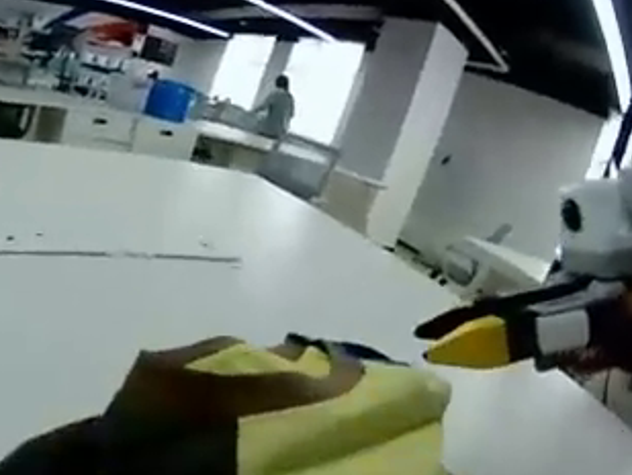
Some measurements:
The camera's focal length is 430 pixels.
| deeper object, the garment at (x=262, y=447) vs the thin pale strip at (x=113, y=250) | thin pale strip |
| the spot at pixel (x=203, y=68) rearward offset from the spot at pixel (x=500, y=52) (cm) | 217 |
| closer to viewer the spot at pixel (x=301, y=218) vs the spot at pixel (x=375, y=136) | spot at pixel (x=301, y=218) |
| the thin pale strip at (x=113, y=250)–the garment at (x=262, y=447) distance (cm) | 34 |
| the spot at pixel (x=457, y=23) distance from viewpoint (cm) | 430 |
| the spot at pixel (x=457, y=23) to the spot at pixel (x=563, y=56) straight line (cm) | 122 |
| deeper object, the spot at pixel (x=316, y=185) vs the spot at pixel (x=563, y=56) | spot at pixel (x=563, y=56) |
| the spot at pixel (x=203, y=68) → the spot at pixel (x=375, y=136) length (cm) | 360 |
